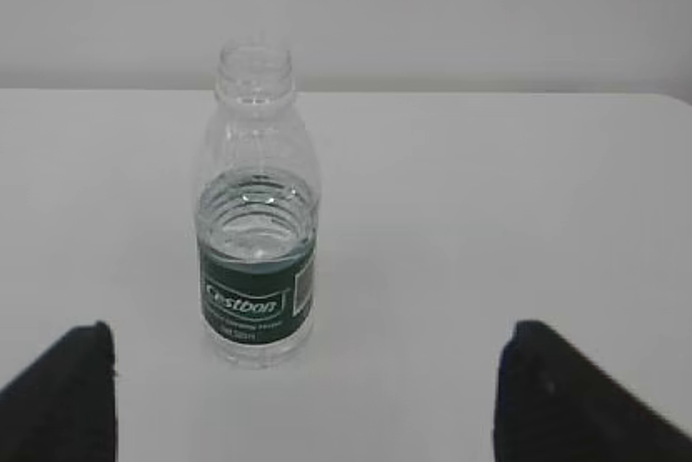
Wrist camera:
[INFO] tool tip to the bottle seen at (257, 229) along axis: 22.7 cm
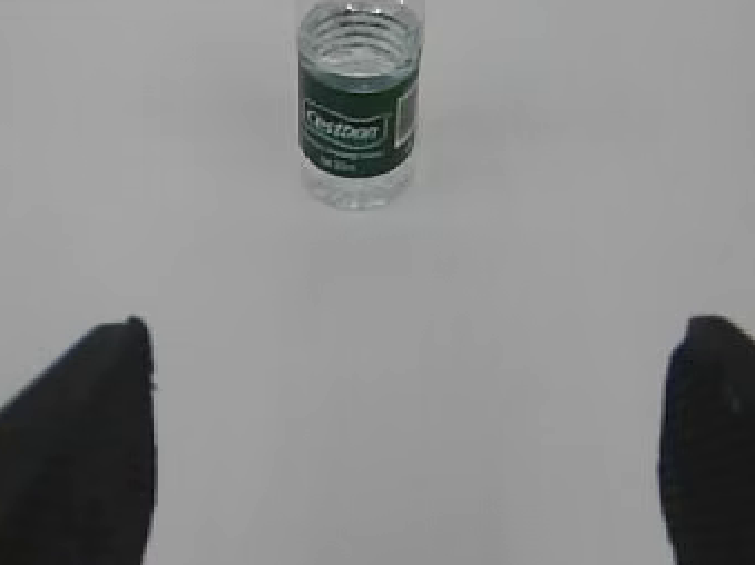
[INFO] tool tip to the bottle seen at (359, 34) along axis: 35.7 cm
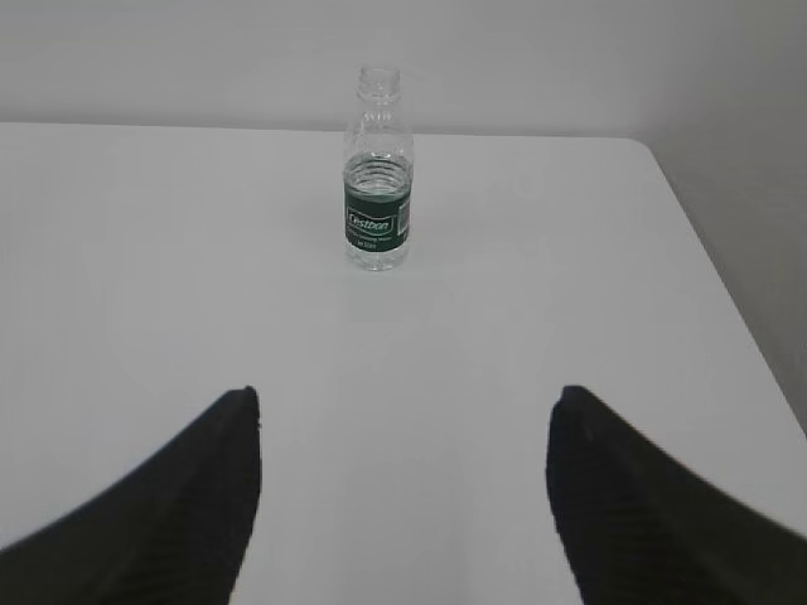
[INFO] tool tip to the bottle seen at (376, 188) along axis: 38.7 cm
